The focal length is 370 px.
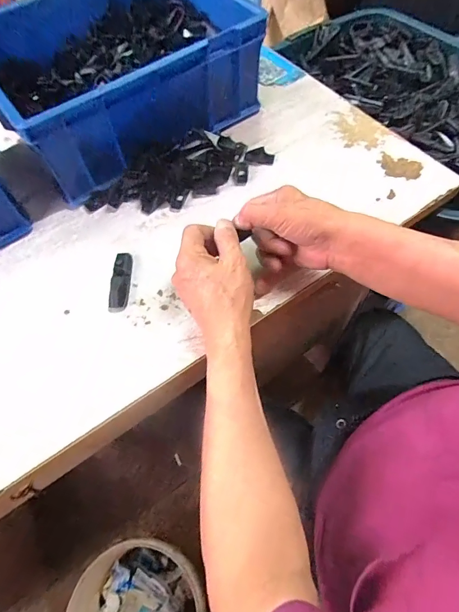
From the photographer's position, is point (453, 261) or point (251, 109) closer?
point (453, 261)

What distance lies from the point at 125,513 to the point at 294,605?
35.34 inches

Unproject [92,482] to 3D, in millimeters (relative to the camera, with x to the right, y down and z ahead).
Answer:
(-388, 500, 1029)

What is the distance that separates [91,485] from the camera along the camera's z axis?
1.026 m

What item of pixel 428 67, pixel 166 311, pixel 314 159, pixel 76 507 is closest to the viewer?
pixel 166 311

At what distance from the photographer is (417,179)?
1.617ft

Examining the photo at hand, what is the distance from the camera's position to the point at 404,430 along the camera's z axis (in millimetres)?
340

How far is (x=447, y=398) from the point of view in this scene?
351 mm

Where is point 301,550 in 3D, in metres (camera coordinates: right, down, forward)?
(0.059, 0.201, 0.298)

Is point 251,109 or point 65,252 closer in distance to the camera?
point 65,252

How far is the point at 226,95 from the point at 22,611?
121.4cm

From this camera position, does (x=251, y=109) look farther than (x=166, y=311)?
Yes

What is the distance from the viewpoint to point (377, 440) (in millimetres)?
356

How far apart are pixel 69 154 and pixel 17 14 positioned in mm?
260

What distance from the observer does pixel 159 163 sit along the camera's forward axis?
49.5 centimetres

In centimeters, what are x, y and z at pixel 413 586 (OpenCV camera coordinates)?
(11.1, 16.9, 21.9)

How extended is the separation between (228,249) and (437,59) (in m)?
0.679

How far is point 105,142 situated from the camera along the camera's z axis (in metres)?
0.460

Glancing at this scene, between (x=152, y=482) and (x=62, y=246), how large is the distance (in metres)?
0.827

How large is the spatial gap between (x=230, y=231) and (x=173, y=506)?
0.919 meters

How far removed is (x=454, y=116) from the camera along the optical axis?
0.659 meters

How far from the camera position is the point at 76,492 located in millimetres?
1011

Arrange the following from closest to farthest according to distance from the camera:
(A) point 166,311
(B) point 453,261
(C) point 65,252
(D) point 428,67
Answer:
(B) point 453,261 < (A) point 166,311 < (C) point 65,252 < (D) point 428,67
